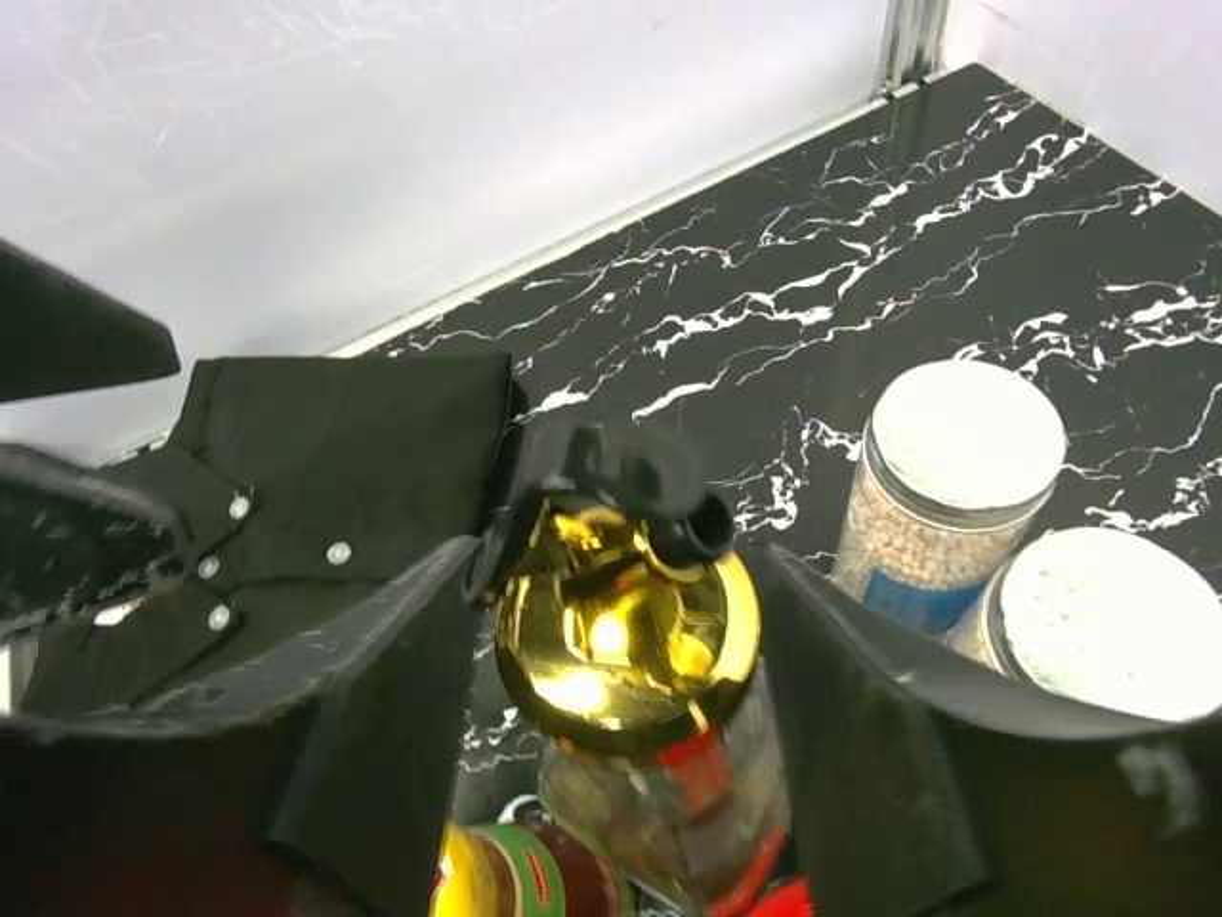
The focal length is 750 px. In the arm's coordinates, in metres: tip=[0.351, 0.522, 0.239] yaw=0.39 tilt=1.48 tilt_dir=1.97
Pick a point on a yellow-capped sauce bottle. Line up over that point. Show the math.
Yellow-capped sauce bottle: at (499, 870)
Where the gripper would land: (686, 793)
Offset right in the picture ≈ -0.033 m
Offset up in the picture ≈ -0.048 m
Picture right, in the arm's axes = (cos(yaw), sin(yaw)) = (cos(0.39), sin(0.39)) = (0.925, 0.380)
Picture up, in the arm's axes = (-sin(yaw), cos(yaw)) = (-0.380, 0.925)
Move = offset right × picture right + offset up × picture up = -0.033 × (0.925, 0.380) + (-0.048) × (-0.380, 0.925) = (-0.012, -0.057) m
Goal = tip + move = (0.351, 0.522) + (-0.012, -0.057) = (0.339, 0.465) m
Distance to move = √((-0.012)² + (-0.057)²) = 0.058 m
Lined up already (within 0.02 m)? 0.058 ≥ 0.02, so no
